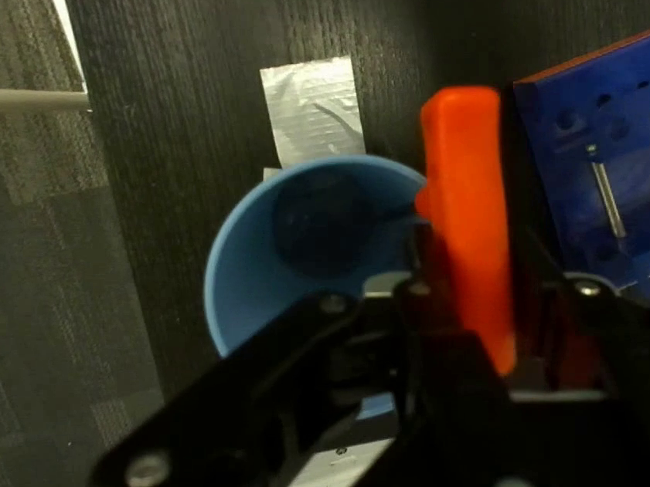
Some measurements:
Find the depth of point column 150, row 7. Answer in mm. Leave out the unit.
294
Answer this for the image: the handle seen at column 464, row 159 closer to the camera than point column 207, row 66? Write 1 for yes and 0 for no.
1
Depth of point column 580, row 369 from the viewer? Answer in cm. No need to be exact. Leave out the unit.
11
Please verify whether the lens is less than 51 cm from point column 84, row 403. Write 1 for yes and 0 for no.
0
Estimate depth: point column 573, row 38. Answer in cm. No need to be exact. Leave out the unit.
30
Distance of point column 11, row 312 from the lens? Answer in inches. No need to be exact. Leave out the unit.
48
